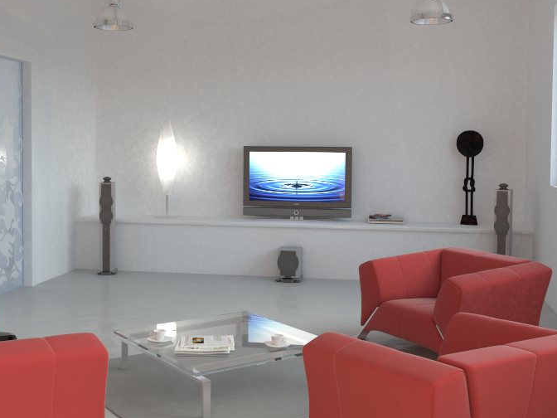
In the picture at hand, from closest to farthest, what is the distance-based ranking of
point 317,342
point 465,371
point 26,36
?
1. point 465,371
2. point 317,342
3. point 26,36

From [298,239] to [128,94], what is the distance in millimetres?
3029

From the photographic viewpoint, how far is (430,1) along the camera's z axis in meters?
6.42

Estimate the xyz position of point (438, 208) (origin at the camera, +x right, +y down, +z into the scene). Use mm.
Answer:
(1983, -8, 9123)

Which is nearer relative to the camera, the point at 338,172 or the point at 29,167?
the point at 29,167

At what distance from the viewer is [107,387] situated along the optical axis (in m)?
4.81

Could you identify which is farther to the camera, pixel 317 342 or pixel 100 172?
pixel 100 172

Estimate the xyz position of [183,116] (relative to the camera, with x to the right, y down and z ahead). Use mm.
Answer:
(-1241, -1208, 9547)

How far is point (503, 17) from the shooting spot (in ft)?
28.9

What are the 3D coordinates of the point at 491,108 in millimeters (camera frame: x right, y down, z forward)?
(2584, -1226, 8920)

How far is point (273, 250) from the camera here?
29.2ft

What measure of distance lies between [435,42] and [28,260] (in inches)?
214

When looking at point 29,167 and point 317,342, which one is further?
point 29,167

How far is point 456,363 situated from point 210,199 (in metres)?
6.87

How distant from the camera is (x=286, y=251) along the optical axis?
27.9 feet

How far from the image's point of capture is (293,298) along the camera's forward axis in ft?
25.2

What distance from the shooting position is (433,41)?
8.96 meters

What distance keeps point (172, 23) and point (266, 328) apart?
548cm

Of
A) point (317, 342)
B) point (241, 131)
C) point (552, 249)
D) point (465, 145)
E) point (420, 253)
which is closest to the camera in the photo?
point (317, 342)

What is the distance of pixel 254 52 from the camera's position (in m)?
9.32

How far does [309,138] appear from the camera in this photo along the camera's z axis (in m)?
9.31

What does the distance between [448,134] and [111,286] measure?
14.4ft

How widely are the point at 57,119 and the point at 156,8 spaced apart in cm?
204
